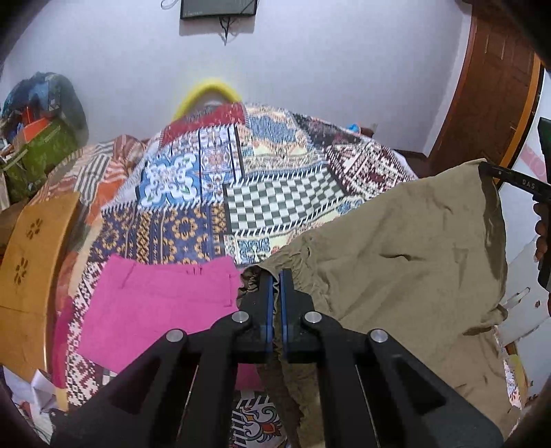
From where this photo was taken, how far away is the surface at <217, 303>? It's roughly 235 mm from the lens.
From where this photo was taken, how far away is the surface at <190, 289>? It's roughly 246 mm from the lens.
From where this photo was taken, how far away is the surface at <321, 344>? It's roughly 64 mm from the lens.
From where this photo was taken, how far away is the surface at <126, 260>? It's roughly 255 mm from the lens.
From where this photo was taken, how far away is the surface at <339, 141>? It's roughly 464 mm from the lens.
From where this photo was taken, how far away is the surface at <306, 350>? It's roughly 63 mm from the lens.
